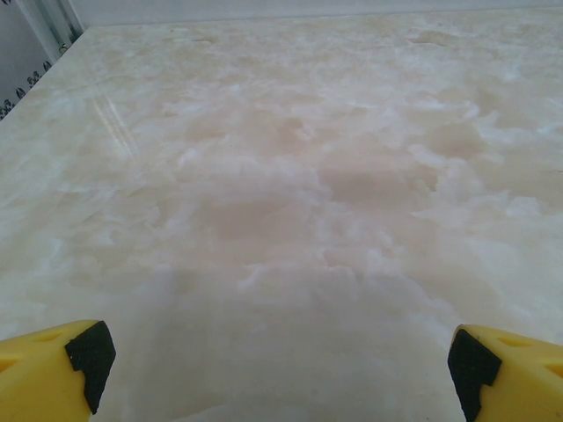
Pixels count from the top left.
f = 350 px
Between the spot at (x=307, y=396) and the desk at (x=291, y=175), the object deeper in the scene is the desk at (x=291, y=175).
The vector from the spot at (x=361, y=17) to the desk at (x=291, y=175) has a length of 9.3 in.
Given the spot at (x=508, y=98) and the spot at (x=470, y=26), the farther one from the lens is the spot at (x=470, y=26).
